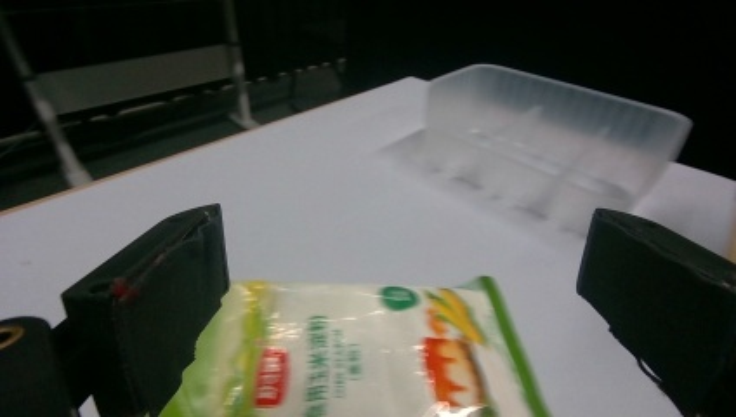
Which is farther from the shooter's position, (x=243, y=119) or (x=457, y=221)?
(x=243, y=119)

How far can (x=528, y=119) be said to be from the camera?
43.6 cm

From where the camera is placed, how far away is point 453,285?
30.3cm

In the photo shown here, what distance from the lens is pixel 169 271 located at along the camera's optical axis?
0.213 feet

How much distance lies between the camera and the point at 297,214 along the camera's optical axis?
0.366 m

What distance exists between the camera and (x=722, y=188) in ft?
1.430

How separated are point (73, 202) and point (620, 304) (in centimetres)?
44.5

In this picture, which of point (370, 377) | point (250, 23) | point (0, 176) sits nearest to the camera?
point (370, 377)

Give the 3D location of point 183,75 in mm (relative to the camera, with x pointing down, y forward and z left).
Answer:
(-587, 1649, 815)

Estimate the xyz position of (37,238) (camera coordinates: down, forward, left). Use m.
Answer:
(0.026, 0.323, 0.286)

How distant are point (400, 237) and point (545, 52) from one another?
81.0 centimetres

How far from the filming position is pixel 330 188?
1.328 ft

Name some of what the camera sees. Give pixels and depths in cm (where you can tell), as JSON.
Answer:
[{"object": "clear tray", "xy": [558, 146]}, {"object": "bag", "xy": [365, 357], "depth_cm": 21.4}]

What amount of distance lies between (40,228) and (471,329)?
375mm

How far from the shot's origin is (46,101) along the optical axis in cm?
132.9

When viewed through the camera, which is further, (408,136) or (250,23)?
(250,23)

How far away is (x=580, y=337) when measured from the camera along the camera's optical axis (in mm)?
268

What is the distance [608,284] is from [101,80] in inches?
72.93
